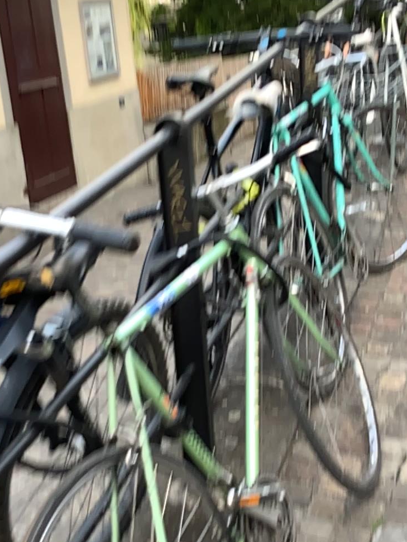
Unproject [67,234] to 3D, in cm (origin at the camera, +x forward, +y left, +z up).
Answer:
(146, 22, 6)

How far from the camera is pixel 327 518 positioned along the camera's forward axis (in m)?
2.29

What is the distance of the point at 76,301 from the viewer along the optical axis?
1.59 meters

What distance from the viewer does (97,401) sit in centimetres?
185

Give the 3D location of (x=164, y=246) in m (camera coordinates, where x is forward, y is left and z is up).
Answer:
(2.08, 0.09, 0.06)

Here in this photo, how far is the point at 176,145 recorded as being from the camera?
2093mm

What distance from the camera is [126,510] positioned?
195 cm

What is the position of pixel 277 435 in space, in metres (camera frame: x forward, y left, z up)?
(2.50, -0.21, -0.47)

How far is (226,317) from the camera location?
2.36 m

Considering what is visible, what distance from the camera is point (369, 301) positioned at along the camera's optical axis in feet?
11.3

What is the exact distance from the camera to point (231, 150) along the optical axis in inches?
103

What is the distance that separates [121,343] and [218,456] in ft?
2.41

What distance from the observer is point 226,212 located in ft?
7.65
